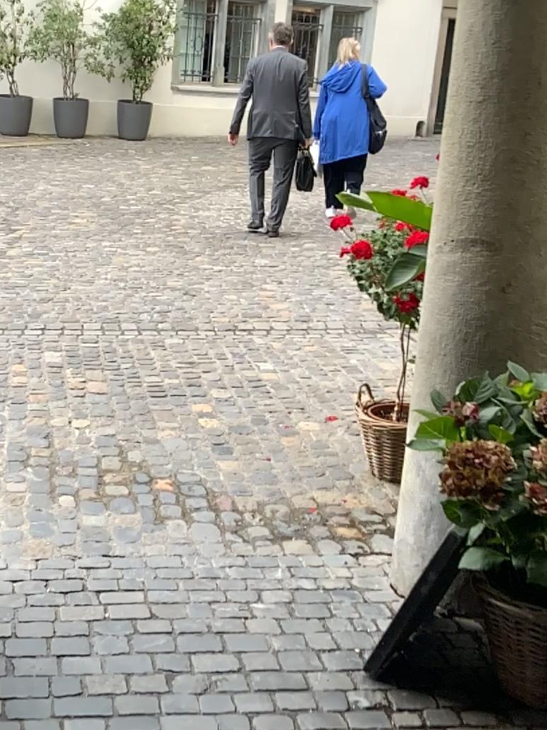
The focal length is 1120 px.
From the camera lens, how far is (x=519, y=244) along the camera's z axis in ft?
9.72

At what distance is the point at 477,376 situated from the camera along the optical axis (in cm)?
304

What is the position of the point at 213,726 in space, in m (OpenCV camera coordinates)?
(-0.14, 0.81, 2.54)

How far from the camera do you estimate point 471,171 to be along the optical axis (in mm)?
2997

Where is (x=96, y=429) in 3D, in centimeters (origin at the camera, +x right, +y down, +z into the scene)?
(-71, 26, 449)

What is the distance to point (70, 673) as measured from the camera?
8.84 feet

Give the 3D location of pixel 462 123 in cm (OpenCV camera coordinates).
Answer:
(50, -64, 301)

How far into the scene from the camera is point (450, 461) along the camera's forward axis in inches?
108

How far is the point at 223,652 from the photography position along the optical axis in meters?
2.87

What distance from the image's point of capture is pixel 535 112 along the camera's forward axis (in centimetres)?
285

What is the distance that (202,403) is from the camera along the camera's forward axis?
4.92 meters

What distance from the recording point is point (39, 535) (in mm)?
3475
